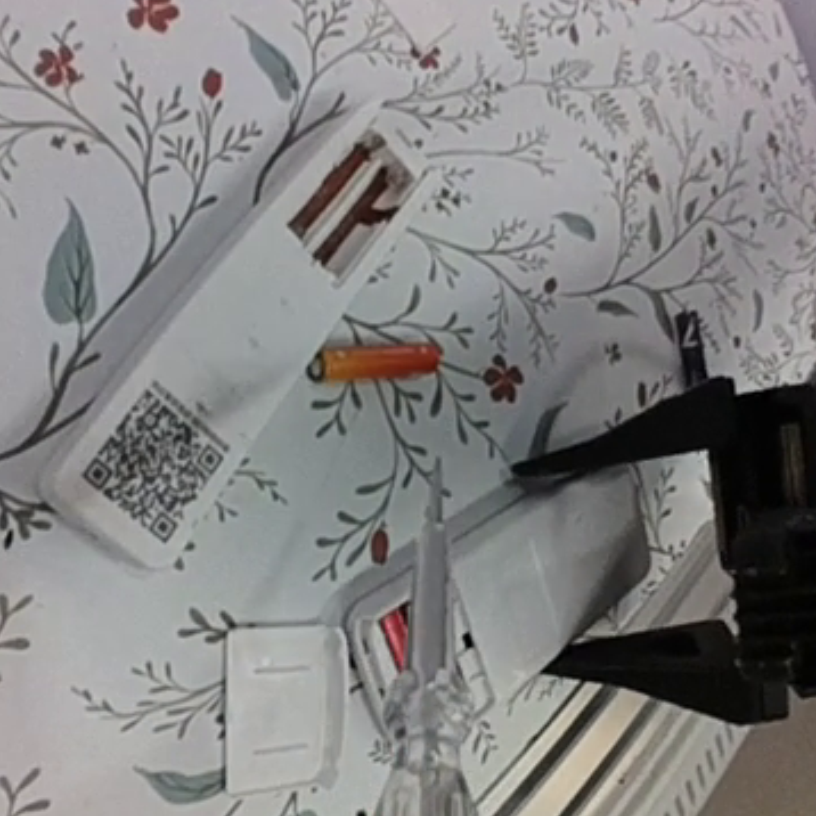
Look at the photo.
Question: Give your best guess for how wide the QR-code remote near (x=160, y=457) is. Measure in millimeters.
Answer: 24 millimeters

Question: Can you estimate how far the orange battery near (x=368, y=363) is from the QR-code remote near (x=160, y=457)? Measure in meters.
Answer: 0.075 meters

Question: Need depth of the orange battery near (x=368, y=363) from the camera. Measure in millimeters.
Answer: 224 millimeters

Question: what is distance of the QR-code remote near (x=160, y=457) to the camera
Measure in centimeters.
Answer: 17.0 centimeters

